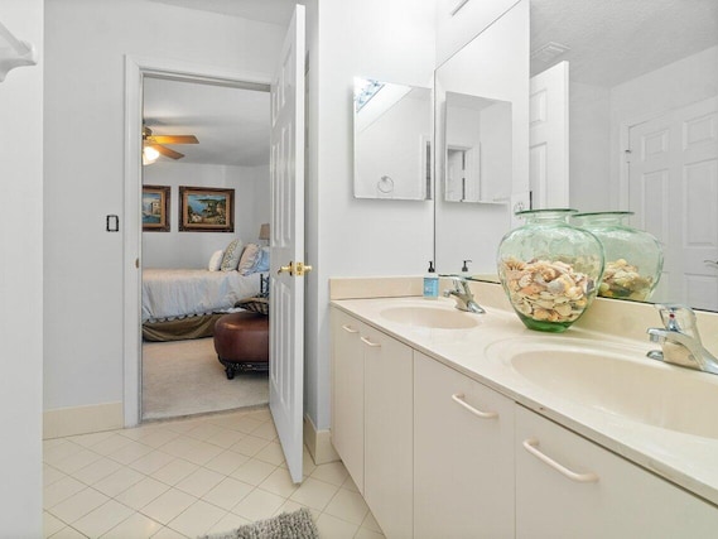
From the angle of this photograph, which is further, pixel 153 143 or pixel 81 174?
pixel 153 143

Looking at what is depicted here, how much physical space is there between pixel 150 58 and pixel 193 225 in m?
4.22

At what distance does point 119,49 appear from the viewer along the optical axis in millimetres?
1994

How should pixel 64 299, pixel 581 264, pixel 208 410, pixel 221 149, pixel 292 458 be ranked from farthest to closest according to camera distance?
pixel 221 149, pixel 208 410, pixel 64 299, pixel 292 458, pixel 581 264

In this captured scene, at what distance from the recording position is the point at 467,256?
5.98 ft

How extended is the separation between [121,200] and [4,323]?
1.55 m

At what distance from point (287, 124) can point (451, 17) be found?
3.27 ft

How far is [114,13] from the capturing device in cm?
198

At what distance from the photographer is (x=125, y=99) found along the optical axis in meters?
2.00

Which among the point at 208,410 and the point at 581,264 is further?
the point at 208,410

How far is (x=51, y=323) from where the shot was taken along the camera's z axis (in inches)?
74.9

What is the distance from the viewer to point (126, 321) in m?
2.03

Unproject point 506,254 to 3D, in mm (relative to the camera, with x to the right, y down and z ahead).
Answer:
(474, -49, 1216)

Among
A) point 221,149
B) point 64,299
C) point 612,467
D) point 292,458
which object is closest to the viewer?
point 612,467

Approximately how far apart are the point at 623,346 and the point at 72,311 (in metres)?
2.44

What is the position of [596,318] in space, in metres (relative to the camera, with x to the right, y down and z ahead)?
(0.69, 0.14, 1.12)

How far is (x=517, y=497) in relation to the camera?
654mm

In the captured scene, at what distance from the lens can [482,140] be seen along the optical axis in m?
1.74

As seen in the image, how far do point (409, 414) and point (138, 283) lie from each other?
1.78 meters

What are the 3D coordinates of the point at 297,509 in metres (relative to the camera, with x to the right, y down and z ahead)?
(-0.24, 0.93, 1.42)

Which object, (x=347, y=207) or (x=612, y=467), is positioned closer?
(x=612, y=467)

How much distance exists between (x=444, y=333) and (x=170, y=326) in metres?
3.57

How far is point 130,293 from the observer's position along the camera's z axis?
2029 millimetres
